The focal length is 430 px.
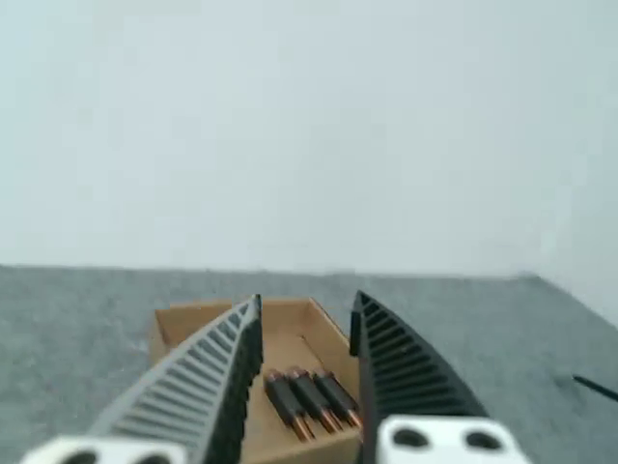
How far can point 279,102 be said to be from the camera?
45.9 cm

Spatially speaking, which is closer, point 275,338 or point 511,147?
point 275,338

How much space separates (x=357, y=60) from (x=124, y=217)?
296 mm

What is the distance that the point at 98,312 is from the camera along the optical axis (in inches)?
13.63

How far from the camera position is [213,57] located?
1.351 ft

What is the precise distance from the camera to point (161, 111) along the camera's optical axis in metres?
0.417

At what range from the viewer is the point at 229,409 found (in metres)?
0.092

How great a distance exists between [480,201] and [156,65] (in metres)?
0.481

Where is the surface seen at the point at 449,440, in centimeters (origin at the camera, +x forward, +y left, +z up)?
(7.4, -2.4, -3.5)

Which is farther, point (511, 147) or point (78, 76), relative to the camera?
point (511, 147)

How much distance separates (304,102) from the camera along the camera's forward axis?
468mm

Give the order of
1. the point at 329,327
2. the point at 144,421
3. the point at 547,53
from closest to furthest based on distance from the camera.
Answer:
the point at 144,421 < the point at 329,327 < the point at 547,53

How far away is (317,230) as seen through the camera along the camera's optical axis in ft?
1.834

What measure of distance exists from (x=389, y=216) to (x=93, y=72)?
1.263ft

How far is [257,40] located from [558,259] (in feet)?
1.981

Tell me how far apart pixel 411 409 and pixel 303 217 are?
458mm

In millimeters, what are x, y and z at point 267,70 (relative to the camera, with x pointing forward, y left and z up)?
(438, 40, 165)

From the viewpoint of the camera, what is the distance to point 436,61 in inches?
19.66

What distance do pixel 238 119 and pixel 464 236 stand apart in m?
0.407

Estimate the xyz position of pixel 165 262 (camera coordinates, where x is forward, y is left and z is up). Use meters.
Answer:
(0.497, 0.162, -0.031)

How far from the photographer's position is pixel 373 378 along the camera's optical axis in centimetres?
9.5

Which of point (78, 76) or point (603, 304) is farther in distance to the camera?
point (603, 304)

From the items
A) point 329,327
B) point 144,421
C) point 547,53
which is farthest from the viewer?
point 547,53
